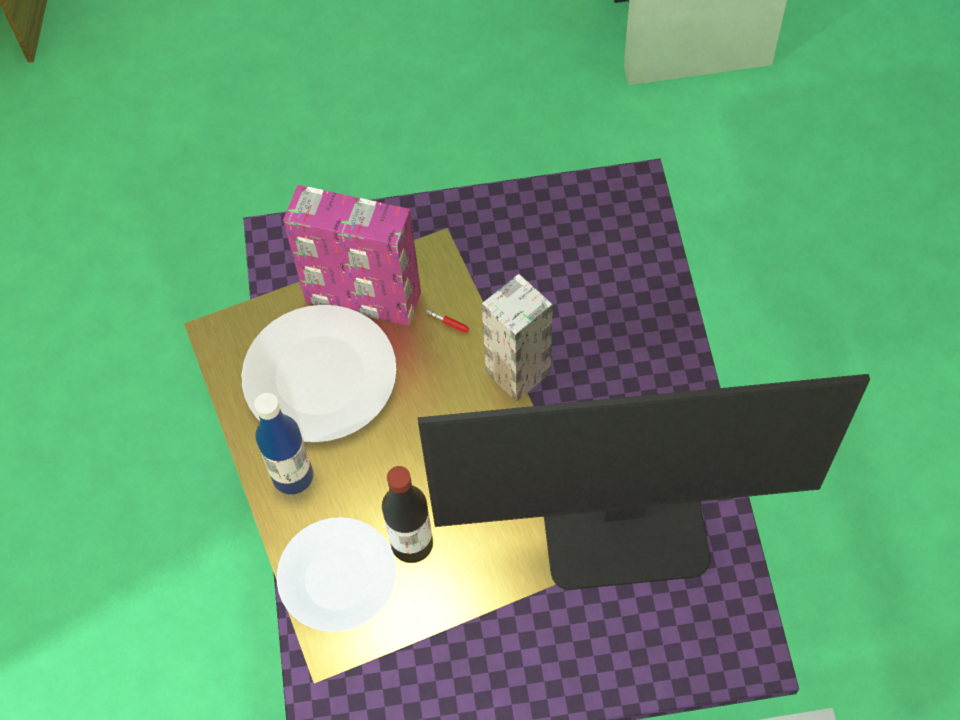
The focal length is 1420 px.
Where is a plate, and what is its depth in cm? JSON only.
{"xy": [336, 574], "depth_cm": 195.4}
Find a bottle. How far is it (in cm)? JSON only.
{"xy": [282, 447], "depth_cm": 188.9}
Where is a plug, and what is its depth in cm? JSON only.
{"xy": [450, 321], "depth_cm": 213.0}
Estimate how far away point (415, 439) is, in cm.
205.2
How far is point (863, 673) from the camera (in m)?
2.520
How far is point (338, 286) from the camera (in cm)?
209.3
